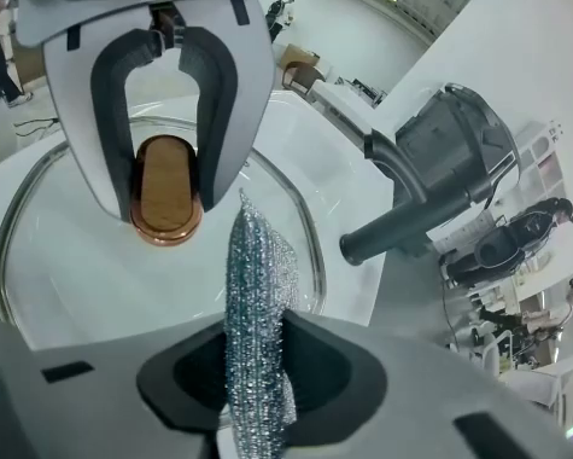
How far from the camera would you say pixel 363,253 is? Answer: 22.3 cm
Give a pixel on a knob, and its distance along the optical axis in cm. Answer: 165,192, 7.9 cm
